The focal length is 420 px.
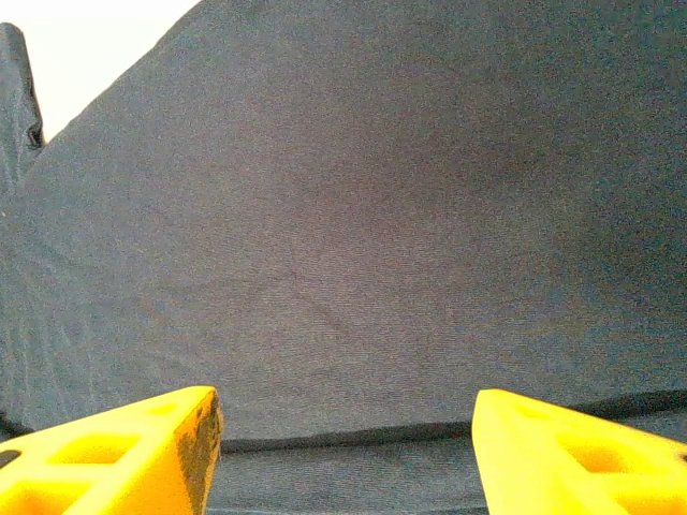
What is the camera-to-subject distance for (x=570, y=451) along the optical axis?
2.80 inches

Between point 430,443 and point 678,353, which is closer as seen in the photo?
point 678,353

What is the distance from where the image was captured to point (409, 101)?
146 millimetres

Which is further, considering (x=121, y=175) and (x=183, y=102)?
(x=121, y=175)

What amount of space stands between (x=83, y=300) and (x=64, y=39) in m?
0.17

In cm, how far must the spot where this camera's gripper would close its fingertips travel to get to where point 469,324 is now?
6.3

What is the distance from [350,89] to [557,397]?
4.98 inches

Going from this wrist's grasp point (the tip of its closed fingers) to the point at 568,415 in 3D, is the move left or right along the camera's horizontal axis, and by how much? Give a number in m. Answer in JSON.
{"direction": "right", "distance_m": 0.040}

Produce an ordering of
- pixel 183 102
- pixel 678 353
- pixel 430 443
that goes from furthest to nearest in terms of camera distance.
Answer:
pixel 183 102 > pixel 430 443 > pixel 678 353

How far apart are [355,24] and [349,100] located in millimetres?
27

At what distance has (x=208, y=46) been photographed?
0.20 m

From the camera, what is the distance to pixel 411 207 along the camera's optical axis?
0.15m

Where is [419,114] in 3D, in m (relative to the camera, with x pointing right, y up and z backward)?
(0.027, 0.049, -0.144)

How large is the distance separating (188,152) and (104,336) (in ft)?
0.46

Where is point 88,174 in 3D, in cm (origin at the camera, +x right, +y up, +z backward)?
(-15.9, 5.2, -26.3)

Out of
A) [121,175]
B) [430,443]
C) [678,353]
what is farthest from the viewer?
[121,175]

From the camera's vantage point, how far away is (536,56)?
0.405 ft

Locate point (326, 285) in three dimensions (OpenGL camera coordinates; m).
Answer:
(-0.006, -0.011, -0.171)

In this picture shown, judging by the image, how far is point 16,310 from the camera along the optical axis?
1.123 ft

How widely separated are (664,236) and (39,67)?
36.6 cm

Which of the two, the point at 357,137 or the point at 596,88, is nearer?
the point at 596,88

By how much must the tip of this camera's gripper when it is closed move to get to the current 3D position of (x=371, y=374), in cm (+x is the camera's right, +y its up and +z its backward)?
(1.0, -1.2, -6.9)

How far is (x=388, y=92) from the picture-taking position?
0.15m

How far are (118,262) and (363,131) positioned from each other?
179mm

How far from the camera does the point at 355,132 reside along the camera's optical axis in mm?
158

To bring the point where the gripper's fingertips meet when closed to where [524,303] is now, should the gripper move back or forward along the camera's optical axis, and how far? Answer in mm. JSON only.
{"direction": "forward", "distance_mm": 37}

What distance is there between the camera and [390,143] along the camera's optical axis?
151 mm
